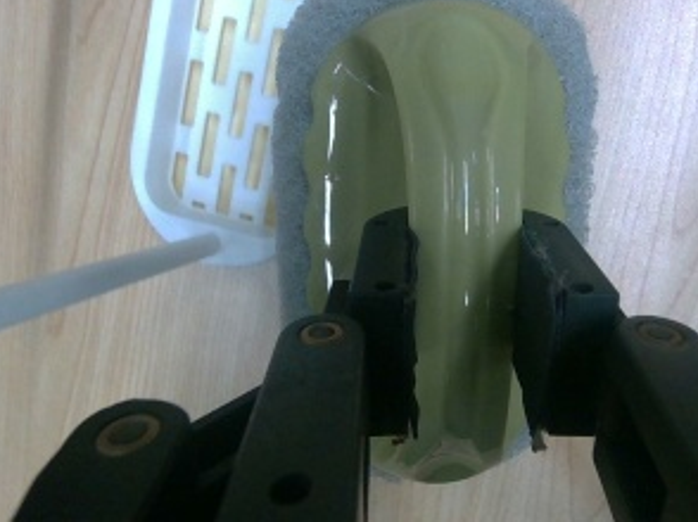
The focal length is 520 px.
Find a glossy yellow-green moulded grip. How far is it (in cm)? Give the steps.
Pixel: (435, 138)
Endpoints: (436, 1), (436, 480)
Size in pixels = 480 - 1 = 479 px
Physical size ≈ 9.5 cm
Distance from the camera = focal length × physical size / size in pixels = 520 × 9.5 / 479 = 10.3 cm
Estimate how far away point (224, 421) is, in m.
0.066
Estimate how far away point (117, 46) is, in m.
0.187
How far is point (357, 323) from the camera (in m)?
0.075
